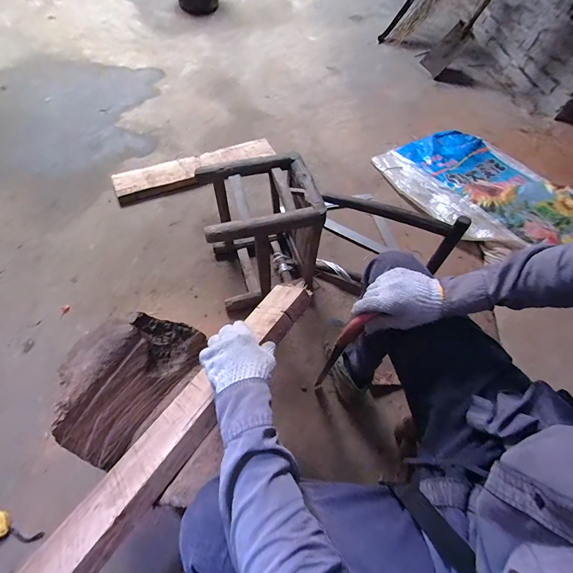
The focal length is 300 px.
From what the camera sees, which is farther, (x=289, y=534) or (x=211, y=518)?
(x=211, y=518)

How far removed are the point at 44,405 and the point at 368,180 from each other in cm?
140.7

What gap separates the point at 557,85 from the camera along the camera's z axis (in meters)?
1.46

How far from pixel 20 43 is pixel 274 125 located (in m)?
1.41

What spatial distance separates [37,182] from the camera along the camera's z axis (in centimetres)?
133.4

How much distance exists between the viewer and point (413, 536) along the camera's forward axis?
401 mm

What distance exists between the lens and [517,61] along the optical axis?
64.37 inches

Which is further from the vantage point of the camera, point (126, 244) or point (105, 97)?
point (105, 97)

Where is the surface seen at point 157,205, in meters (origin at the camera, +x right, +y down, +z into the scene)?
(-0.510, -0.323, 1.207)

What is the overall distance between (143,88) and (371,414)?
1.95 metres

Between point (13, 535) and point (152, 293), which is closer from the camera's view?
point (13, 535)

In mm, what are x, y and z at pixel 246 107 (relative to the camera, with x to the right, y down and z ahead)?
(-224, -996, 1693)

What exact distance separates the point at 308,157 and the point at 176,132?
63.5 centimetres

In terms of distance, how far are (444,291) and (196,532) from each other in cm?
46.9

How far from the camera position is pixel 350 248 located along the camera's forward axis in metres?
1.18

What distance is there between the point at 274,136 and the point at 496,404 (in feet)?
5.18

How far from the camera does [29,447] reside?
798 mm

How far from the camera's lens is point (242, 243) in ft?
3.59

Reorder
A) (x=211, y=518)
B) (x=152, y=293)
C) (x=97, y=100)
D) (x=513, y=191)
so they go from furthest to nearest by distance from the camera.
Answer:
(x=97, y=100) > (x=513, y=191) > (x=152, y=293) > (x=211, y=518)

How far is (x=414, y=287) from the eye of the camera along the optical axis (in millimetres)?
492

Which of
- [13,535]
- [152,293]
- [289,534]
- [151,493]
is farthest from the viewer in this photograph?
[152,293]

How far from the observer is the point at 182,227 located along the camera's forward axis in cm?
119.6

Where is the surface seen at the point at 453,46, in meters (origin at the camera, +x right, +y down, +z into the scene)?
(0.906, -1.298, 1.645)
